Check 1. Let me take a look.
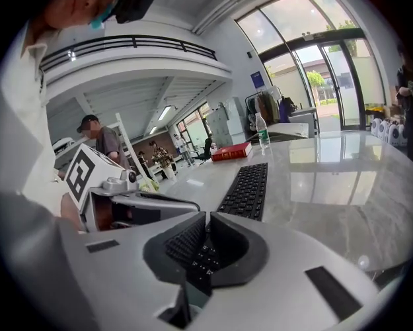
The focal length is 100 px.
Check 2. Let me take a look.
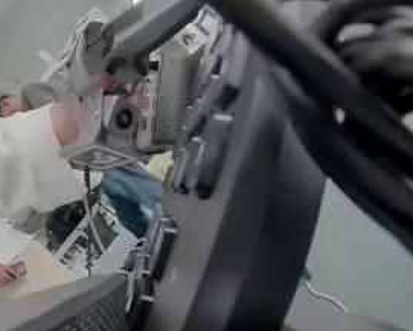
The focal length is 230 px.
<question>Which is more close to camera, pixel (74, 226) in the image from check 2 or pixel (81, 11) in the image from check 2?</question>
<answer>Pixel (74, 226) in the image from check 2</answer>
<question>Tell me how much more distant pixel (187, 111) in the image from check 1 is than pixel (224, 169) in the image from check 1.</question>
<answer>13 feet</answer>
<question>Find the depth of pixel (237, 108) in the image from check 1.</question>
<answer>9 feet</answer>
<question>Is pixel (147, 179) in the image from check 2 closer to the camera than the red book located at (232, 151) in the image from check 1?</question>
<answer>No</answer>
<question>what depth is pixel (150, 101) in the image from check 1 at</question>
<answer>9 feet</answer>
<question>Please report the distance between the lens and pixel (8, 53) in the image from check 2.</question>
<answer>6 feet</answer>
